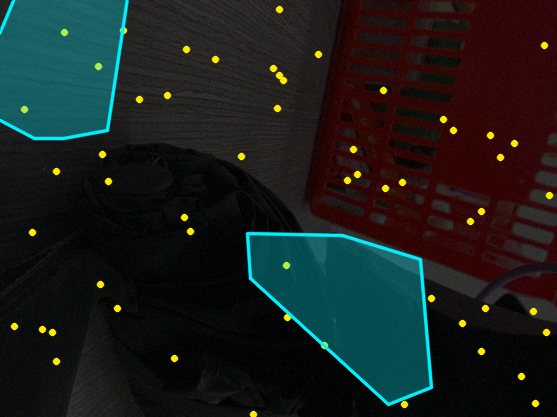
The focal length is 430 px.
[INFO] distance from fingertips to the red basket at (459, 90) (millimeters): 315
